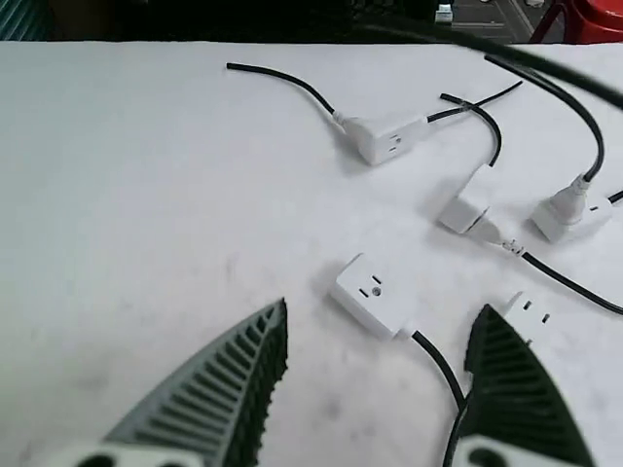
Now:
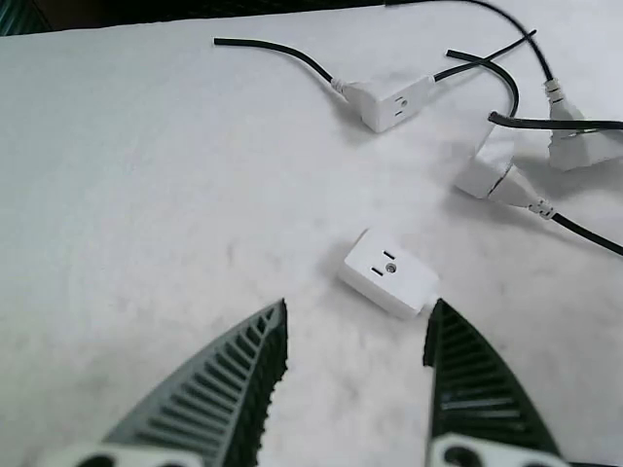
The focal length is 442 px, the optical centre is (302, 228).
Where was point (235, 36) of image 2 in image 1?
[247, 62]
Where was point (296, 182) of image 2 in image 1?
[294, 204]
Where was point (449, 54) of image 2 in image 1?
[442, 97]
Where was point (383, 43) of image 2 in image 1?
[382, 81]
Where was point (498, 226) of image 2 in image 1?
[475, 260]
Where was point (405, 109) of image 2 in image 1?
[399, 146]
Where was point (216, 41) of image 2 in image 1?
[229, 65]
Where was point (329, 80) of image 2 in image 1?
[331, 112]
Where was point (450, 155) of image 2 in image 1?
[436, 191]
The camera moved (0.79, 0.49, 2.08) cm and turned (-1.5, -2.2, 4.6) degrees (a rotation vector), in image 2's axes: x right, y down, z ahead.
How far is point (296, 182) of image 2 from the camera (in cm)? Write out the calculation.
In image 1: (294, 204)
Lens distortion: small
Without the rotation = (294, 204) rotated by (1.5, 2.2, -4.6) degrees = (309, 192)
Shift in x = 309 − 296 = 13 px
Pixels from centre = 309 − 302 = 7 px
Depth = (focal length × move right − pixels from centre × move ahead) ÷ shift = (442 × 0.79 − 7 × 2.08) ÷ 13 = (349.18 − 14.56) ÷ 13 = 334.62 ÷ 13 = 25.7 cm
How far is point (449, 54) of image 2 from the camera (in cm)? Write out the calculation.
In image 1: (442, 97)
Lens distortion: small
Without the rotation = (442, 97) rotated by (1.5, 2.2, -4.6) degrees = (450, 71)
Shift in y = 71 − 54 = 17 px
Pixels from centre = 71 − 228 = -157 px
Depth = (focal length × move down − pixels from centre × move ahead) ÷ shift = (442 × 0.49 − (-157) × 2.08) ÷ 17 = (216.58 − (-326.56)) ÷ 17 = 543.14 ÷ 17 = 31.9 cm
